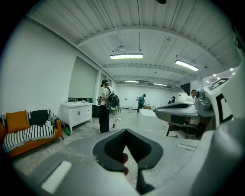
Is the camera more than 3 m away from the people at (x=105, y=111)?
[a] Yes [b] No
[b] No
What is the distance between the camera and the spot at pixel (x=136, y=119)?
[a] 3.0 m [b] 1.6 m
[a] 3.0 m
Which is further off, the spot at pixel (x=121, y=50) or the spot at pixel (x=117, y=80)?
[a] the spot at pixel (x=117, y=80) [b] the spot at pixel (x=121, y=50)
[a] the spot at pixel (x=117, y=80)
What's the depth to the spot at pixel (x=172, y=76)?
[a] 5.7 m [b] 2.9 m [c] 22.4 m [d] 11.3 m
[b] 2.9 m
The spot at pixel (x=83, y=135) is how far from the camera?
[a] 1.2 m [b] 0.6 m
[a] 1.2 m
How far into the scene is the spot at pixel (x=75, y=86), counting from the camera?
[a] 1.8 m [b] 3.4 m
[a] 1.8 m
For this image, determine the depth of the spot at pixel (x=78, y=72).
[a] 1.8 m [b] 0.8 m [c] 3.9 m
[a] 1.8 m
distance from the spot at pixel (x=78, y=72) to the people at (x=105, y=111)?
[a] 3.8 m [b] 7.5 m [c] 1.9 m [d] 1.0 m
[c] 1.9 m
